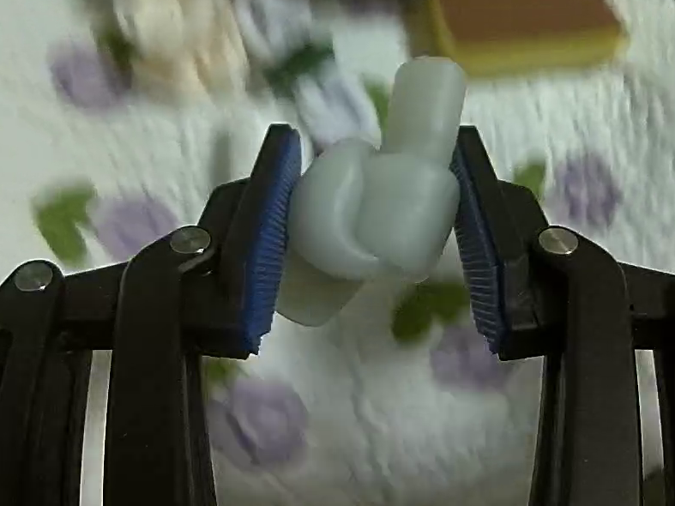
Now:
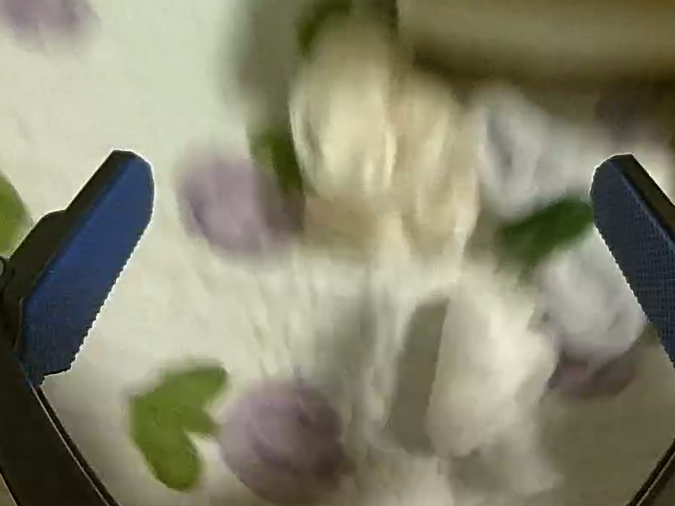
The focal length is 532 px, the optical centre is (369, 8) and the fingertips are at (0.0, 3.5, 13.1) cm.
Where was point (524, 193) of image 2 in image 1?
[277, 44]
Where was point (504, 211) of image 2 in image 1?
[264, 58]
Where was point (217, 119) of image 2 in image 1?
[71, 24]
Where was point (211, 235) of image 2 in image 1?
[75, 100]
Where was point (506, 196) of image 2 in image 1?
[265, 48]
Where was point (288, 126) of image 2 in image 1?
[117, 22]
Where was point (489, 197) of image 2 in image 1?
[252, 50]
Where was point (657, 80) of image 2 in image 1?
out of view
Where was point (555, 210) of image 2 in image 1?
[301, 54]
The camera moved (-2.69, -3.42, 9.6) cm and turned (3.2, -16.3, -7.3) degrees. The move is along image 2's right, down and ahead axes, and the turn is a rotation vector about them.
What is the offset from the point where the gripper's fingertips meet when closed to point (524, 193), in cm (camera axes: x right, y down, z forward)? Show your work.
In image 1: (277, 44)
Lens distortion: too large to triangulate
Depth by eye ≈ 17.3 cm
Right of the camera ≈ 5.4 cm
Down from the camera ≈ 6.5 cm
Offset = (right, down, depth) - fingertips = (5.4, 6.5, 17.3) - (0.0, 3.5, 13.1) = (5.4, 3.0, 4.2) cm
Between the fingers? no
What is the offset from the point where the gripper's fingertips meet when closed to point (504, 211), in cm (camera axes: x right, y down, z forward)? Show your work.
In image 1: (264, 58)
Lens distortion: too large to triangulate
Depth by eye ≈ 17.3 cm
Right of the camera ≈ 4.7 cm
Down from the camera ≈ 7.2 cm
Offset = (right, down, depth) - fingertips = (4.7, 7.2, 17.3) - (0.0, 3.5, 13.1) = (4.7, 3.7, 4.2) cm
Between the fingers? no
